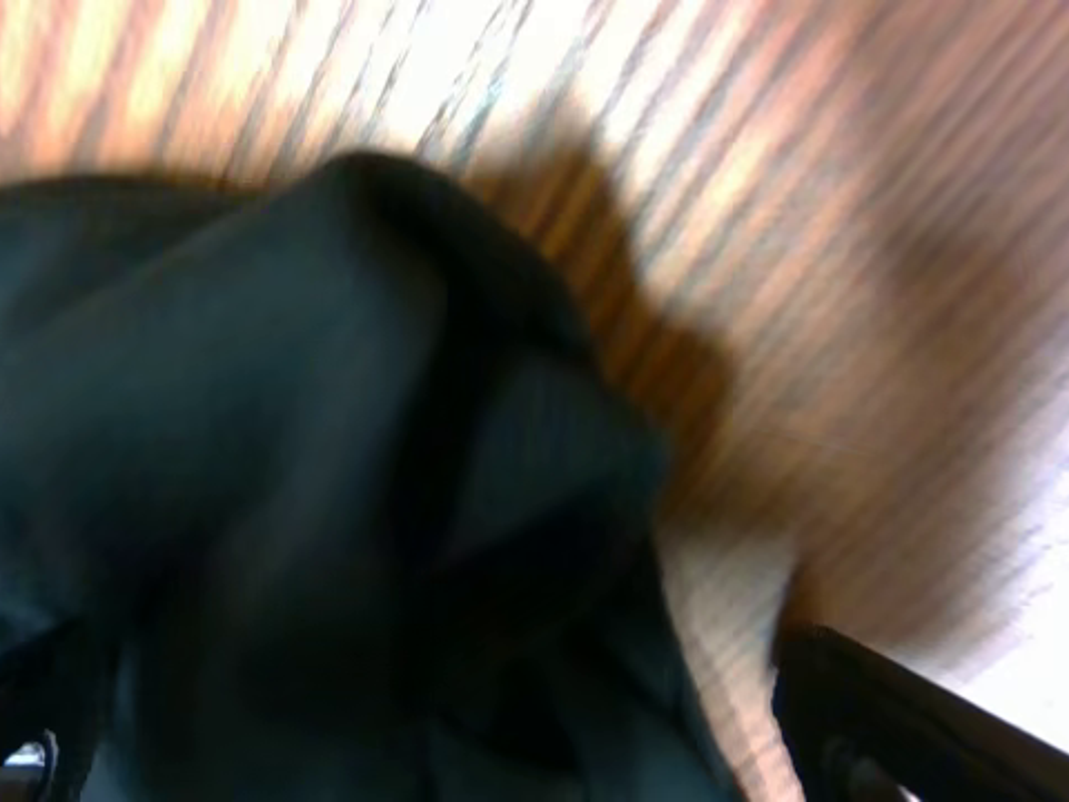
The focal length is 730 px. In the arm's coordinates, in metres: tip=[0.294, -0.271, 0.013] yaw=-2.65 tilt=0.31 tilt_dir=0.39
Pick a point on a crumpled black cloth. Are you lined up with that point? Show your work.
Crumpled black cloth: at (248, 491)
Where the gripper would land: (457, 623)
Error right in the image ≈ -0.030 m
Error up in the image ≈ 0.017 m
Image right, in the arm's axes = (cos(yaw), sin(yaw)) = (cos(-2.65), sin(-2.65)) = (-0.882, -0.472)
Image up, in the arm's axes = (-sin(yaw), cos(yaw)) = (0.472, -0.882)
Move = error right · image right + error up · image up = -0.030 · (-0.882, -0.472) + 0.017 · (0.472, -0.882) = (0.034, -0.001) m
Target = tip + move = (0.294, -0.271) + (0.034, -0.001) = (0.328, -0.272) m
Length of the move = √(0.034² + (-0.001)²) = 0.034 m
Lined up (within 0.02 m)? 0.034 ≥ 0.02, so no
